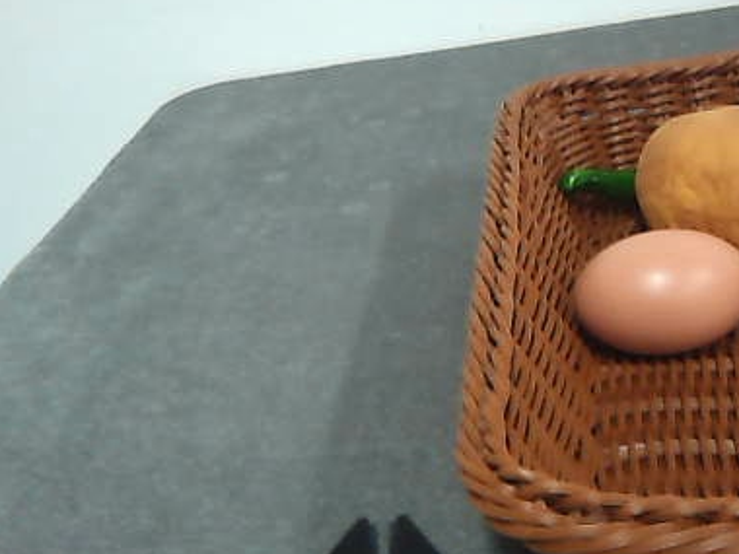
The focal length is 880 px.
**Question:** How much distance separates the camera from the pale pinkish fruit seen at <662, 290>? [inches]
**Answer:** 11 inches.

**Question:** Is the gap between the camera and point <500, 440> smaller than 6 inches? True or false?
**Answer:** False.

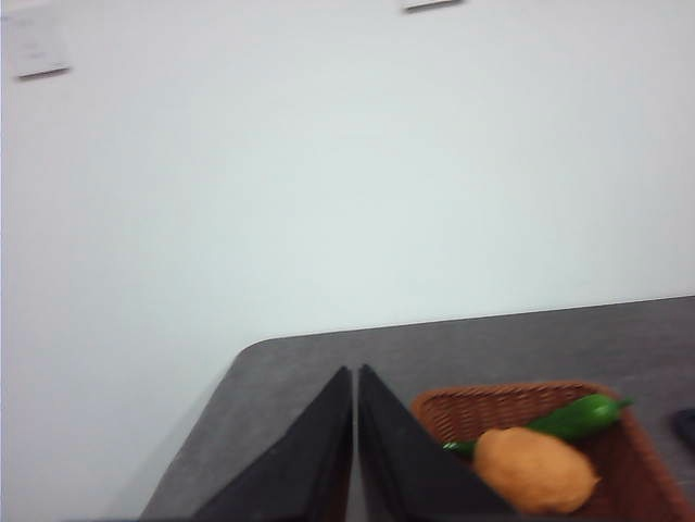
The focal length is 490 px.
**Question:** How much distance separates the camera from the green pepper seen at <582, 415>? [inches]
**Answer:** 17 inches.

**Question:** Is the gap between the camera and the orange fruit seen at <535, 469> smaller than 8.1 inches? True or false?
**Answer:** False.

